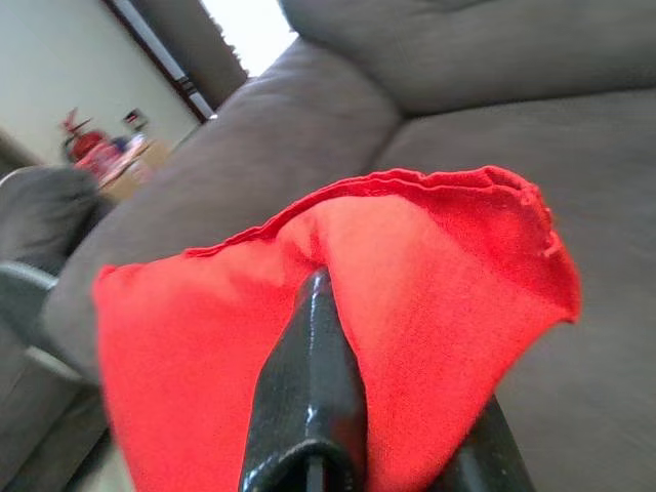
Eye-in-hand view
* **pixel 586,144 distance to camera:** 42 cm.
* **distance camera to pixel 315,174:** 55 cm.
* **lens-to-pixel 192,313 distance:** 13 cm.
